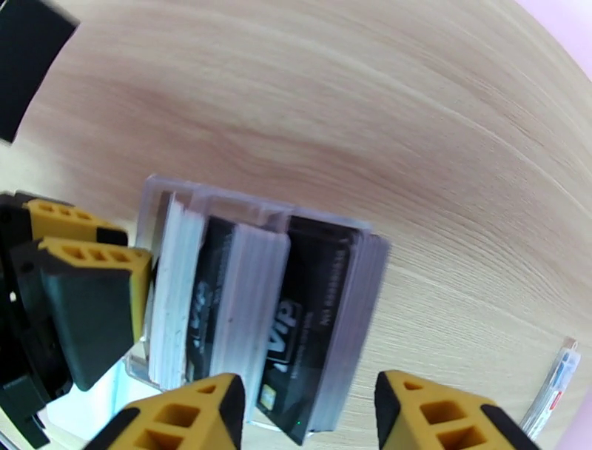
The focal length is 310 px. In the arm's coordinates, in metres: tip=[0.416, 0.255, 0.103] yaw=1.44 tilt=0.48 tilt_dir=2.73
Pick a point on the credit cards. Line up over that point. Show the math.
Credit cards: at (315, 297)
Spot straight below the gripper: (304, 364)
Error right in the image ≈ 0.005 m
Error up in the image ≈ 0.026 m
Image right, in the arm's axes = (cos(yaw), sin(yaw)) = (cos(1.44), sin(1.44)) = (0.130, 0.991)
Image up, in the arm's axes = (-sin(yaw), cos(yaw)) = (-0.991, 0.130)
Move = error right × image right + error up × image up = 0.005 × (0.130, 0.991) + 0.026 × (-0.991, 0.130) = (-0.025, 0.008) m
Goal = tip + move = (0.416, 0.255) + (-0.025, 0.008) = (0.391, 0.263) m
Distance to move = √((-0.025)² + 0.008²) = 0.026 m
Lined up already (within 0.02 m)? 0.026 ≥ 0.02, so no
